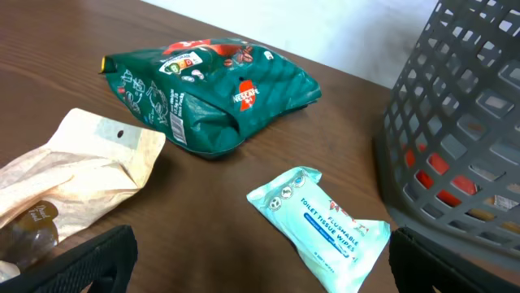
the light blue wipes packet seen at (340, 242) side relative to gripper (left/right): right
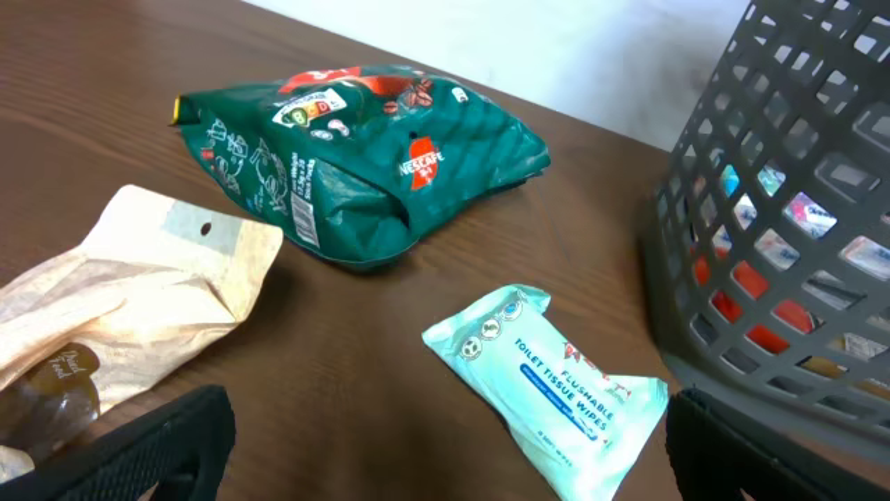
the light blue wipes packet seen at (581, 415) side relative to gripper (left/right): right
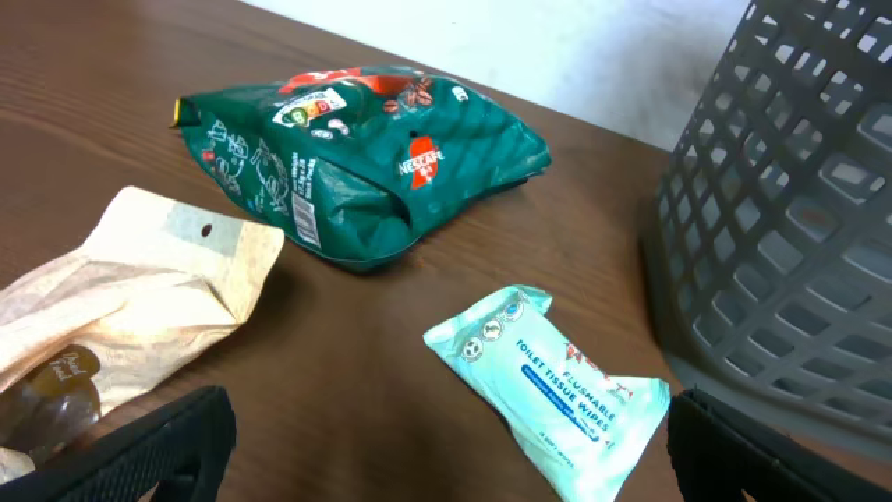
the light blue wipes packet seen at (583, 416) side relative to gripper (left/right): right
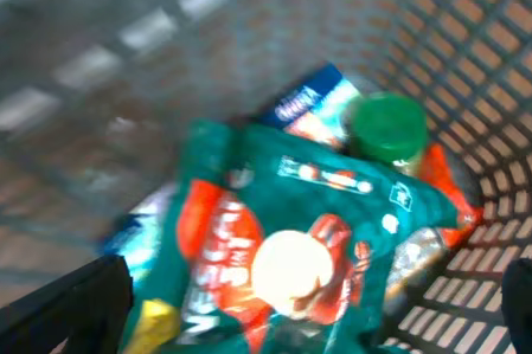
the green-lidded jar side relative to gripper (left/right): right
